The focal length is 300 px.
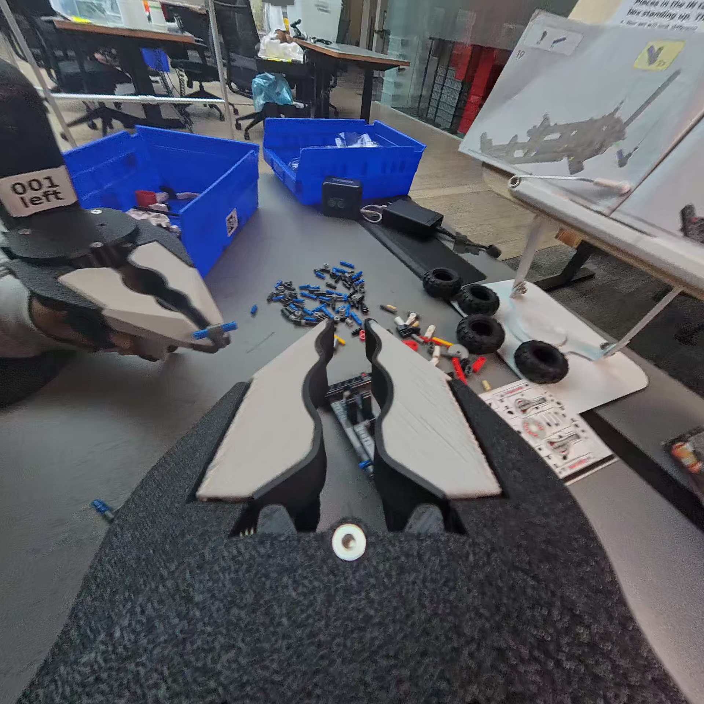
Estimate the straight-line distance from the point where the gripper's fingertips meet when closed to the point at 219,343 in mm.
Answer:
84

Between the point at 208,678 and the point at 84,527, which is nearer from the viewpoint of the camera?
the point at 208,678

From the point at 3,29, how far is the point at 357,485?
192.67 inches

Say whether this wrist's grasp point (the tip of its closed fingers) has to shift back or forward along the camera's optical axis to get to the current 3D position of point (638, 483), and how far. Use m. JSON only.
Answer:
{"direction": "forward", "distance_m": 0.120}

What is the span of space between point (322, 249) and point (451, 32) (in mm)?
5540

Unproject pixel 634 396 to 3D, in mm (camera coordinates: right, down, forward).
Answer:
(329, 52, 345)

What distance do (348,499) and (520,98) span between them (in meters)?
0.437

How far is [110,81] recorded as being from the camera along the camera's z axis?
7.688 feet

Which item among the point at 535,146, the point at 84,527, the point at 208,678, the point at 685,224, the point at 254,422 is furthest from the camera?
the point at 535,146

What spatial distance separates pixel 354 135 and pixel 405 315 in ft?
1.571

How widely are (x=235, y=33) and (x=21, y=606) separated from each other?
153.68 inches

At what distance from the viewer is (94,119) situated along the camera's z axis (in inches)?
108.71

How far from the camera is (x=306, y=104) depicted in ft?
8.789

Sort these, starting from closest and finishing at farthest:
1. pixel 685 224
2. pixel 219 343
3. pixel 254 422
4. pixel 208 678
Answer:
pixel 208 678
pixel 254 422
pixel 219 343
pixel 685 224

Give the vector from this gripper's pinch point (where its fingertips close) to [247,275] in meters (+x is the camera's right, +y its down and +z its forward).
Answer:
(-0.151, -0.096, 0.274)

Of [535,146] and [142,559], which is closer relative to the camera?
[142,559]

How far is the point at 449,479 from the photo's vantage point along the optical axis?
0.217 ft

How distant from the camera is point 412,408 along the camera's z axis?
8.5cm

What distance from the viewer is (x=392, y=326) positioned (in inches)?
15.19

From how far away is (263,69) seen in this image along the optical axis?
2.322 metres

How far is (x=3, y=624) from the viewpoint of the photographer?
174 mm

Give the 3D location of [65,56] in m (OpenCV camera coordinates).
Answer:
(-2.084, -2.148, 2.145)

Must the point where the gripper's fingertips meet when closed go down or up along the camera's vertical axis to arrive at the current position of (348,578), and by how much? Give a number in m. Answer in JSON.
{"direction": "down", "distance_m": 0.051}

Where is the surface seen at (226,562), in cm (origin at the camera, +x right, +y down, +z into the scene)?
(-2.1, 3.5, 4.9)

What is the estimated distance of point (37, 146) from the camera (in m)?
0.176

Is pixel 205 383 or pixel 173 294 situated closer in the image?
pixel 173 294

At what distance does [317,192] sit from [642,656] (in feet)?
2.182
